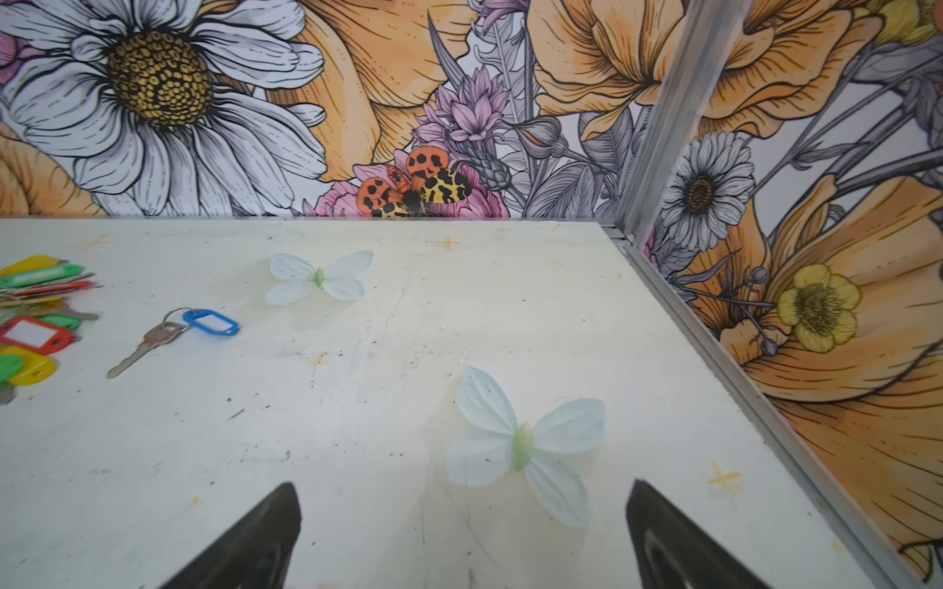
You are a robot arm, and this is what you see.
> Drawing a vertical line through the yellow cross located at (722, 479), how many of the blue tag located at (204, 320) and the yellow cross located at (722, 479) lie strictly to its right in the picture: one or none?
1. none 2. one
1. none
> If I slice the image with a vertical cut through the gripper, which piece, right or left, would not contain the blue tag located at (204, 320)?
1. right 2. left
1. right
> If a hook dragged the yellow cross located at (722, 479) horizontally until it lined up with the picture's centre, would it move left or right?
1. left 2. right
1. left
